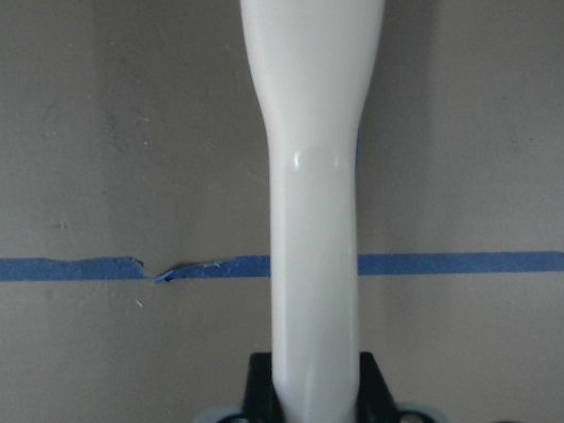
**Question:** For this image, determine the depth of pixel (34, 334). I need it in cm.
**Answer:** 21.0

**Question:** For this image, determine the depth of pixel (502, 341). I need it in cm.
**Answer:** 23.7

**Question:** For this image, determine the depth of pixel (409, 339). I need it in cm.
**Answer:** 23.1

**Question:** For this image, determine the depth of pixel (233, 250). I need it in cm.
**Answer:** 20.8

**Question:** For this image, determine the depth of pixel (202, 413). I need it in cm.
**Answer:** 22.0

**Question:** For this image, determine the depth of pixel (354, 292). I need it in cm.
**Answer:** 13.5

